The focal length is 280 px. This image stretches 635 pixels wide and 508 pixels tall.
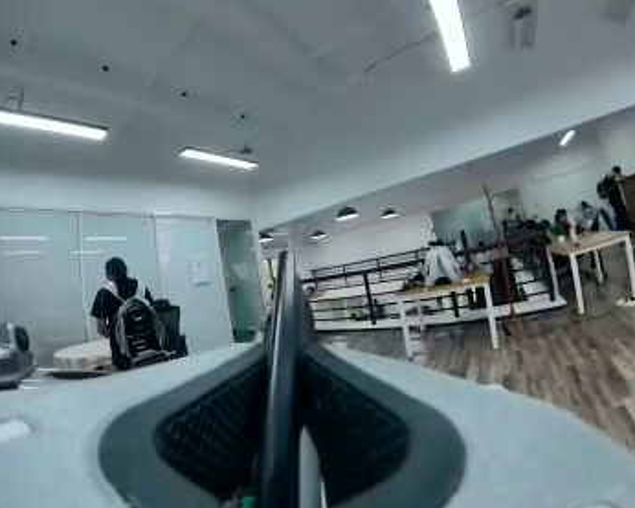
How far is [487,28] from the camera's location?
2476 millimetres

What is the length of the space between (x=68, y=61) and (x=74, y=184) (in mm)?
1545

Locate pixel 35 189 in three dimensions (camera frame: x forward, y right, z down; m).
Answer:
(2.328, -3.373, -0.635)

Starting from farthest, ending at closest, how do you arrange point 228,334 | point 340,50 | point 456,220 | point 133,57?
point 456,220, point 228,334, point 340,50, point 133,57

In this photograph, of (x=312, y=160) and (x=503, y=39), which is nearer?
(x=503, y=39)

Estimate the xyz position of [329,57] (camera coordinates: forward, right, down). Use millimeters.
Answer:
(2875, 188, -2377)

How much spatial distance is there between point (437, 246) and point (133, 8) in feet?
12.19

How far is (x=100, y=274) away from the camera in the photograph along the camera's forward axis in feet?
9.56

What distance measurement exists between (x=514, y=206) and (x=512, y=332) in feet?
18.92

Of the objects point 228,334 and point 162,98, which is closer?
point 162,98

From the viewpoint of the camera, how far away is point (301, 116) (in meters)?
4.16

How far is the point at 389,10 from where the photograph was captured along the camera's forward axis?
7.298 feet

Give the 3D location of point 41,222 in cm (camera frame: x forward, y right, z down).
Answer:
(239.1, -325.3, -23.7)

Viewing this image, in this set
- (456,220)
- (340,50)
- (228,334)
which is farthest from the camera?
(456,220)

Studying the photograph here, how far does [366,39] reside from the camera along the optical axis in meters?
2.64

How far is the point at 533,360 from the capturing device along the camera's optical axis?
81.47 inches

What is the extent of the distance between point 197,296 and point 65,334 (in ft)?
6.28

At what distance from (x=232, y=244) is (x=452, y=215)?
6.15 m

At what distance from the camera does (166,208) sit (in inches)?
148.09

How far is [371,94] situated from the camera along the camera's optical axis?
3.82 meters

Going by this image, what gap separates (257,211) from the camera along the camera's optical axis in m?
5.37

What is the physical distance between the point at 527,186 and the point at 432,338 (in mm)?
6175
